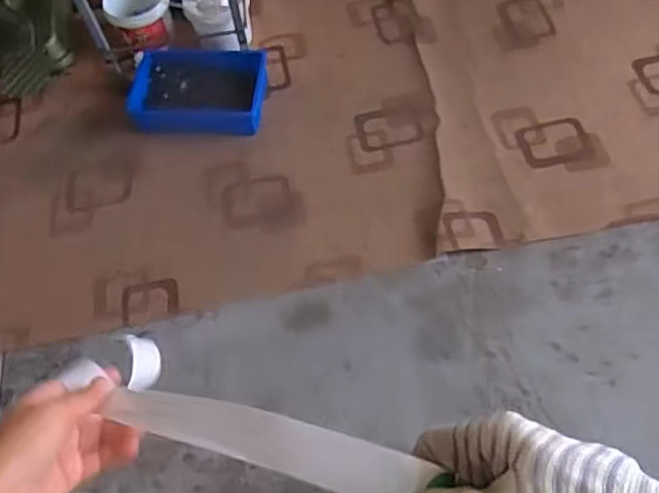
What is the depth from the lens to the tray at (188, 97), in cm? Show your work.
Edge pixels: (129, 90), (266, 93)
Real span across the view: about 37.6 cm
Span in the image = sqrt((266 - 129)^2 + (93 - 90)^2) = 137 px
Focal length: about 650 px
Distance = focal length * real span / span in the image = 650 * 37.6 / 137 = 178.4 cm
